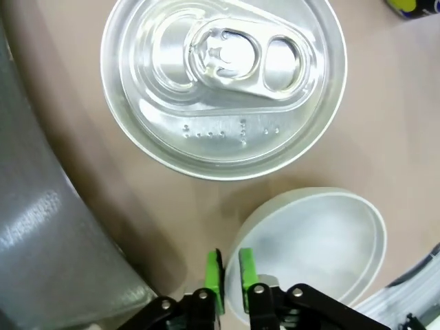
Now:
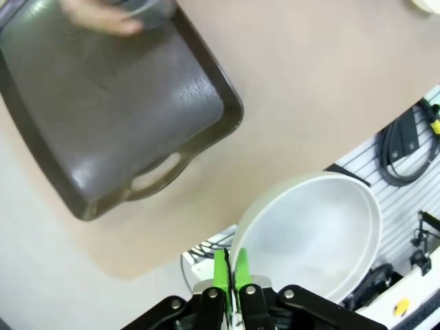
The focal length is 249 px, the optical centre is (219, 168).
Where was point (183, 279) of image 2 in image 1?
out of view
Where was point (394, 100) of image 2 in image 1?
[414, 250]
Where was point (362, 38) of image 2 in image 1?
[399, 172]
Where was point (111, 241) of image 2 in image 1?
out of view
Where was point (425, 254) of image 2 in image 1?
out of view
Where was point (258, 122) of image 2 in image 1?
hidden
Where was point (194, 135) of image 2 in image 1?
[119, 313]
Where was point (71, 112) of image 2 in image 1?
out of view
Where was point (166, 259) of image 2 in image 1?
out of view
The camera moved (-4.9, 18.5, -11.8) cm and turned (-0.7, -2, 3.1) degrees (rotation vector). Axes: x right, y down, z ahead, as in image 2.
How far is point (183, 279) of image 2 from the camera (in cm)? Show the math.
In image 1: out of view, so can't triangulate
Depth ≈ 52.3 cm
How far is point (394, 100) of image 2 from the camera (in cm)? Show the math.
In image 1: (414, 250)
Lens distortion: too large to triangulate
Depth ≈ 31.6 cm
